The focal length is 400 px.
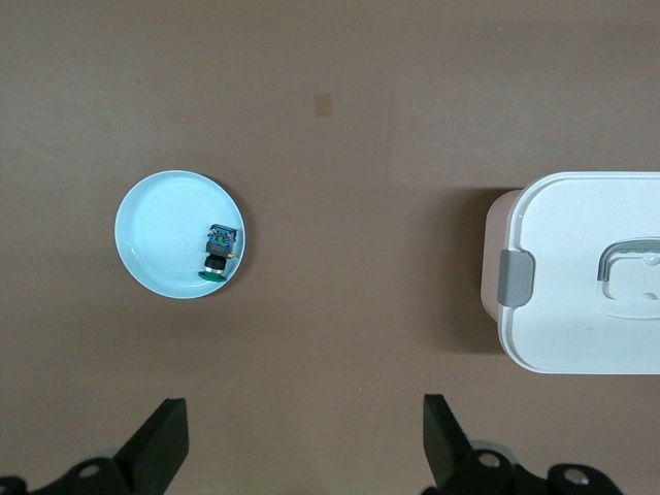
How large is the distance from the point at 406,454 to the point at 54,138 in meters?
0.719

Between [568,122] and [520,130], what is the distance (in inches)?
2.80

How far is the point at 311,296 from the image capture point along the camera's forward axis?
60.6 cm

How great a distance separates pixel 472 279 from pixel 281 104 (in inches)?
15.03

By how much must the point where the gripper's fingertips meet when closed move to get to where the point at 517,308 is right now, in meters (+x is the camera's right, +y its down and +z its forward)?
(0.221, 0.003, 0.291)

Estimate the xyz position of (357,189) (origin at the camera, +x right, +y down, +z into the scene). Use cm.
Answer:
(3.5, -9.1, 58.0)

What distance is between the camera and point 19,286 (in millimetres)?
593

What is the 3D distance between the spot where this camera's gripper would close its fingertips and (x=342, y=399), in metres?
0.502

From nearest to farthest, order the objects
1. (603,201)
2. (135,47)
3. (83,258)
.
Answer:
(603,201), (135,47), (83,258)

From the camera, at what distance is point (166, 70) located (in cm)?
54.7

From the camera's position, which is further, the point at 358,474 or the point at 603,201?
the point at 358,474

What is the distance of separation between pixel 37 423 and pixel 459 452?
75.6 centimetres

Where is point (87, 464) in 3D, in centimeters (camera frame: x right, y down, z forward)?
(-6.5, 5.6, 10.4)

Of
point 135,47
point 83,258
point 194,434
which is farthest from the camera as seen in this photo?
point 194,434

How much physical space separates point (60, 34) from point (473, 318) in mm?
713

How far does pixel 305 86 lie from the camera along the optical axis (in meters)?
0.555

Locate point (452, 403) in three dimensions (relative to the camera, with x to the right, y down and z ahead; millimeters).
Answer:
(191, 244, 640)

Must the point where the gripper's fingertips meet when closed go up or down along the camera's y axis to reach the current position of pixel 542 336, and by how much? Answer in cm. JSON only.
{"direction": "down", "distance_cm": 3.6}

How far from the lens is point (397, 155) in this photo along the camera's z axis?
57.3cm

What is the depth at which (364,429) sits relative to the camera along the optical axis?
2.116ft

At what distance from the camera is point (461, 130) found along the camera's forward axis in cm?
56.9

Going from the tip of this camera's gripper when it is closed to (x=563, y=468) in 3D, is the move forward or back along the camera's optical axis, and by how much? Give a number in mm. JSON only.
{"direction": "back", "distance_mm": 66}

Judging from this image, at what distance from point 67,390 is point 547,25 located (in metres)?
0.893

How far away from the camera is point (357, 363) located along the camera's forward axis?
24.63 inches

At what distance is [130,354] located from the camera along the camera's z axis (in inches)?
24.21

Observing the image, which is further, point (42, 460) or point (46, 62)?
point (42, 460)

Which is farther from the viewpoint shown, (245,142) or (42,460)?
(42,460)
